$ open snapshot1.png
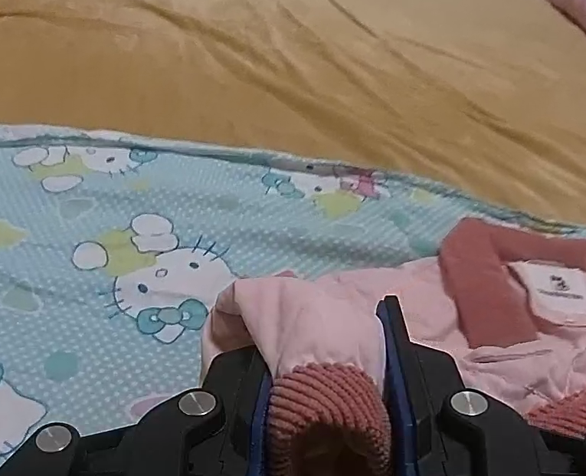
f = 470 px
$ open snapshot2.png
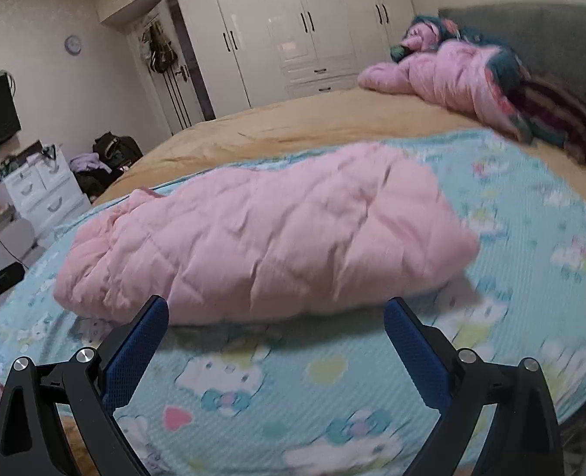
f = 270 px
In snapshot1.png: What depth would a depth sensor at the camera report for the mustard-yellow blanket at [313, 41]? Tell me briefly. Roughly 64.9 cm.
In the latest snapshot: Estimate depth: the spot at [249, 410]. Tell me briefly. Roughly 20.6 cm from the viewpoint.
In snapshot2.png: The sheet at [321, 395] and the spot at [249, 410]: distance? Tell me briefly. About 6.8 cm apart.
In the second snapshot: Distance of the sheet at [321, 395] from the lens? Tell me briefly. Estimated at 20.7 cm.
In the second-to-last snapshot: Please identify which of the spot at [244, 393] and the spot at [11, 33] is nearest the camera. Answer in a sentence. The spot at [244, 393] sits closer.
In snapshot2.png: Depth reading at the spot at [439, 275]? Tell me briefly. About 22.6 cm from the camera.
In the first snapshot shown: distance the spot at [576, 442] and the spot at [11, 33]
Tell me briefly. Somewhere around 72.0 cm.
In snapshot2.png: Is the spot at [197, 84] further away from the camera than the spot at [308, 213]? Yep
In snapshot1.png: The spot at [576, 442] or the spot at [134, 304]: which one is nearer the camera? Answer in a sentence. The spot at [576, 442] is in front.
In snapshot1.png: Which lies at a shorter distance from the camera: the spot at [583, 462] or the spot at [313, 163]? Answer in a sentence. I'd say the spot at [583, 462].
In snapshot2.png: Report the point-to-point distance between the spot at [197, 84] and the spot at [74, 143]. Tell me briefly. Approximately 148.3 cm.
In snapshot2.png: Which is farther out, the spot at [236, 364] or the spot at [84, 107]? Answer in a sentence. My answer is the spot at [84, 107].
